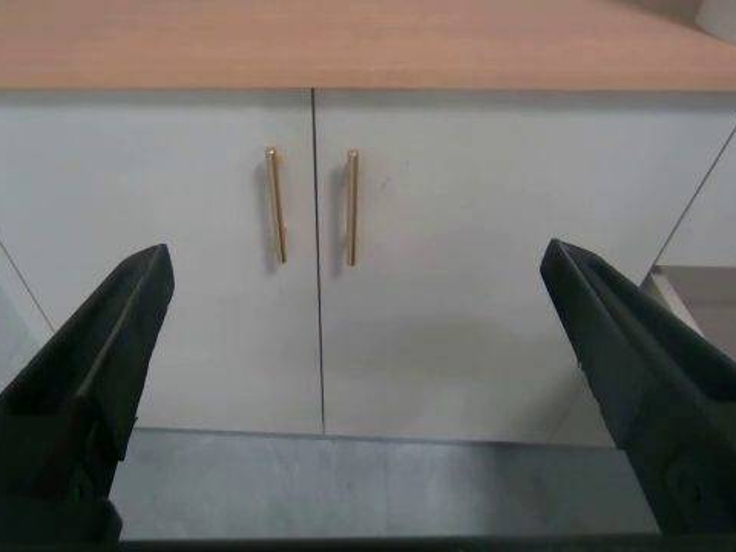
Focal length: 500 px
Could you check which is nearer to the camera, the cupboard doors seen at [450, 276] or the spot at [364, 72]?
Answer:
The spot at [364, 72]
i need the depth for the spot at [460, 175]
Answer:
56.2 centimeters
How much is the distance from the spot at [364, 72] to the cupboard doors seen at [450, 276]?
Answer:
30.3 centimeters
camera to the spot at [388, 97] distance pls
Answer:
49.5 centimeters
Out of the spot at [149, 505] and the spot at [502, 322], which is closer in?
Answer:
The spot at [502, 322]
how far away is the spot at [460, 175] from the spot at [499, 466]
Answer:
74.7 centimeters
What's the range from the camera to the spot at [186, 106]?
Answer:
49.4 centimeters
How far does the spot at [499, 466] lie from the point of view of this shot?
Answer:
107.7 centimeters
